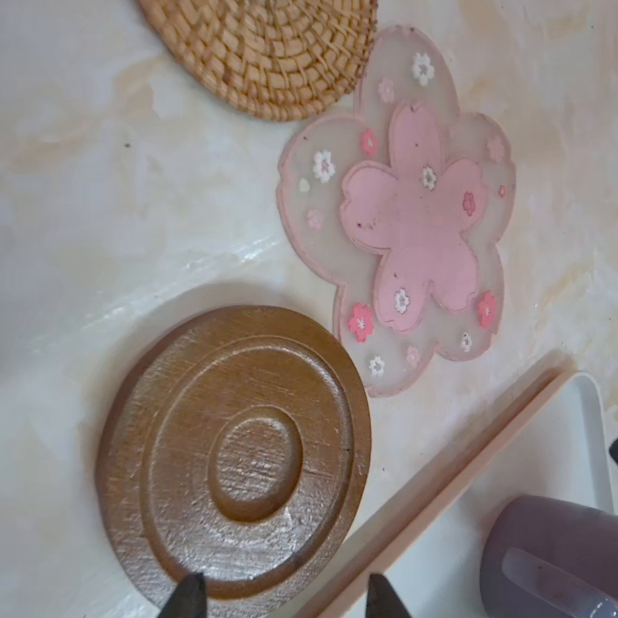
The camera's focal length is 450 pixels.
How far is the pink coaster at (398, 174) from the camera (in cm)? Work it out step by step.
Real size ≈ 13.9 cm
Edges: (355, 100), (478, 354)
Size in the image = √((478 − 355)² + (354 − 100)²) = 282 px
Depth = focal length × real size ÷ size in the image = 450 × 13.9 ÷ 282 = 22.2 cm
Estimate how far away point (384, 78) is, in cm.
19.5
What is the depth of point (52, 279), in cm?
13.2
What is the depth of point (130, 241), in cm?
14.3
